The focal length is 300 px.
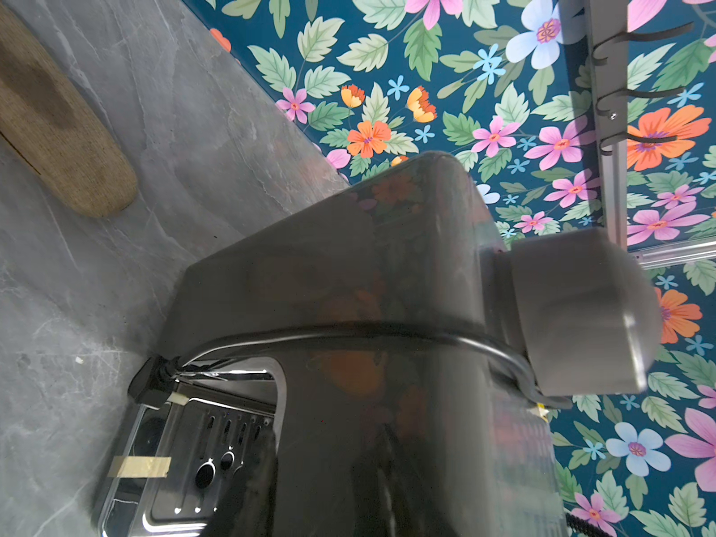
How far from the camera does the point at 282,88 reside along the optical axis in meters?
0.47

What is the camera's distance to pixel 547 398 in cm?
15.3

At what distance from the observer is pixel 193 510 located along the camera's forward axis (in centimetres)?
22.9

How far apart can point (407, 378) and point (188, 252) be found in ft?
0.92

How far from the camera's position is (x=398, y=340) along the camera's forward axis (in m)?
0.11

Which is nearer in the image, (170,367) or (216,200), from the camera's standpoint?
(170,367)

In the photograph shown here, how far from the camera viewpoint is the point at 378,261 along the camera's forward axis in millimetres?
137

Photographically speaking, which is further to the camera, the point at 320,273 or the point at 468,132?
the point at 468,132

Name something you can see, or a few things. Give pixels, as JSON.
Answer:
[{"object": "black cord", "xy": [335, 332]}]

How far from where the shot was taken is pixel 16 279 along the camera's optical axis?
0.633 feet

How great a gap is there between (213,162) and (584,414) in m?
0.89

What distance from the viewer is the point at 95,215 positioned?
0.22m

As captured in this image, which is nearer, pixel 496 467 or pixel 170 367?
pixel 496 467

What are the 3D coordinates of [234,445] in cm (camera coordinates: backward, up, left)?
(-26.5, -15.2, 11.4)

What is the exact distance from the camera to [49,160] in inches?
7.71

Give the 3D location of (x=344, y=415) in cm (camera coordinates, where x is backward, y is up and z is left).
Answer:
(-11.3, -5.2, 0.6)

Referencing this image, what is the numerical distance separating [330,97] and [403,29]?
0.440 ft
